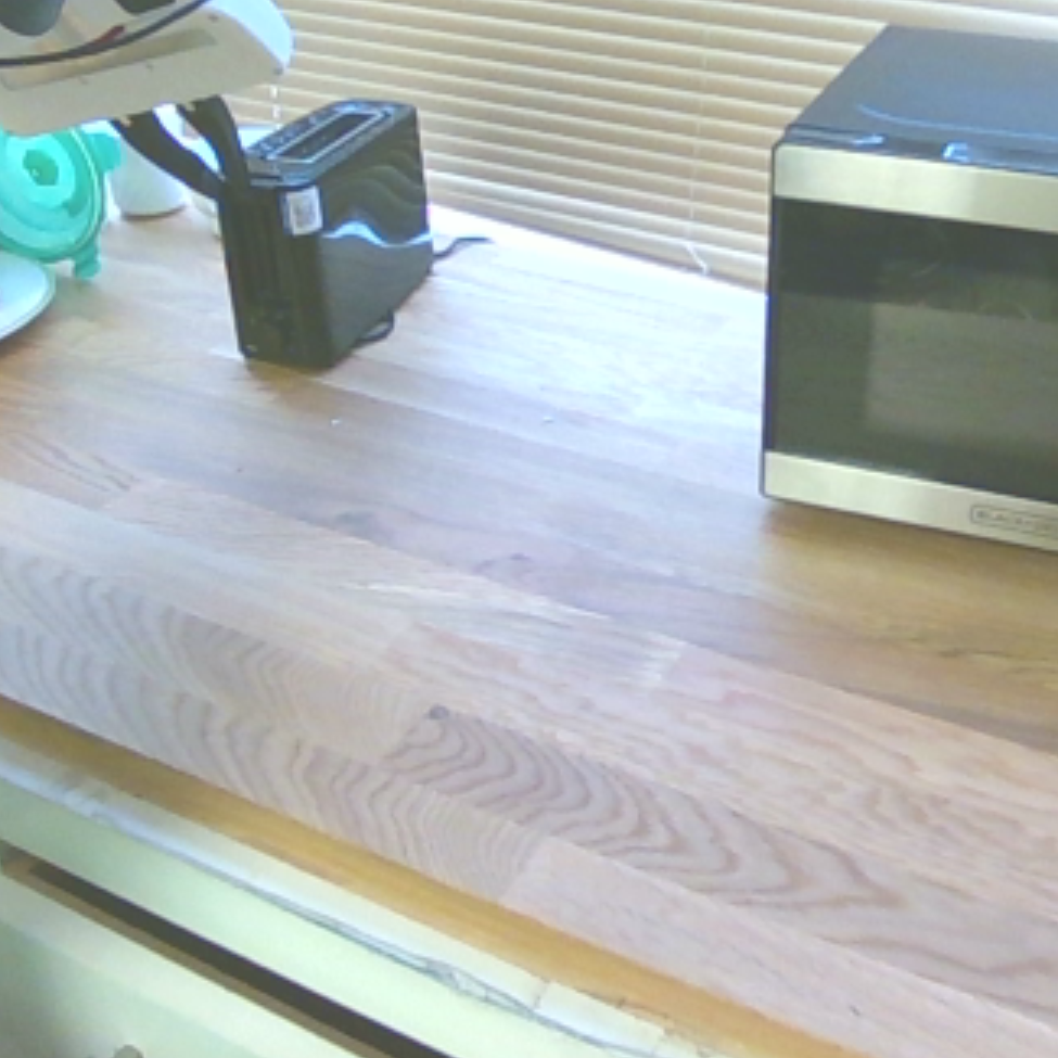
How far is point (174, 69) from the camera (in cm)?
78.2
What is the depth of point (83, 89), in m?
0.790
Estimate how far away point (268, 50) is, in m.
0.772
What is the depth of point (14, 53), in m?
0.762
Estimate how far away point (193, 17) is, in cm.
74.9
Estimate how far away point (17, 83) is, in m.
0.785
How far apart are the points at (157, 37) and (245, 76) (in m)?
0.053
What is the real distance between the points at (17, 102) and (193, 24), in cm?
13.3
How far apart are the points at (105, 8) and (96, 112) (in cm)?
10.7
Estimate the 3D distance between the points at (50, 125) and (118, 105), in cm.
5.0
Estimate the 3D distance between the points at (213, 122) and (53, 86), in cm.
9.2
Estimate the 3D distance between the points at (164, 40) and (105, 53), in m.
0.038
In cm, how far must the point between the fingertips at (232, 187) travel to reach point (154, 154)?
6.0
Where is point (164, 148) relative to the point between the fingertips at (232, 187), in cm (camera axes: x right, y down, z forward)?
-2.5, -1.6, -5.3
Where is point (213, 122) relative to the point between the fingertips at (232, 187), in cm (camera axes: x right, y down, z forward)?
1.3, -2.9, -6.9
